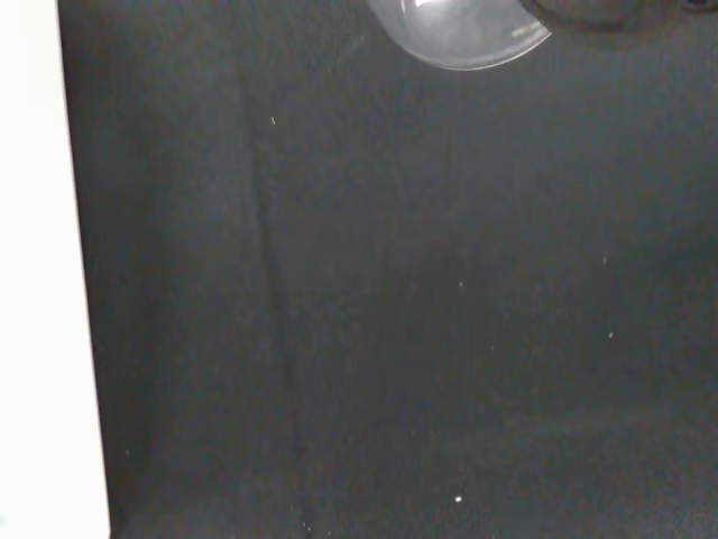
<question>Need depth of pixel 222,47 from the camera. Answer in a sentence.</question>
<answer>Pixel 222,47 sits about 0.269 metres away.</answer>
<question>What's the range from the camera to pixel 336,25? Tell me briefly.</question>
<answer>0.264 metres or so.</answer>
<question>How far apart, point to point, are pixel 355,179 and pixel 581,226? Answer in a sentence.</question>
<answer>I get 0.080 metres.</answer>
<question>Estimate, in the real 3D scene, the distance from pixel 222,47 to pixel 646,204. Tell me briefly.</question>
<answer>~0.167 metres</answer>
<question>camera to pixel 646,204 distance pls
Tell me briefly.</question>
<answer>Approximately 0.231 metres.</answer>
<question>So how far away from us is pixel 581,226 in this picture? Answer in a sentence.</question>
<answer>It's 0.232 metres away.</answer>
